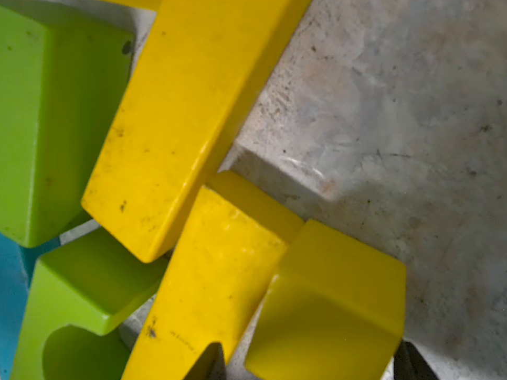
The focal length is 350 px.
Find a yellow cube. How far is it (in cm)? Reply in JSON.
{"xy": [325, 318], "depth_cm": 7.9}
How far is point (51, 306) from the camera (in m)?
0.107
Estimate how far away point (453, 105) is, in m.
0.091
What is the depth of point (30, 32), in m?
0.089
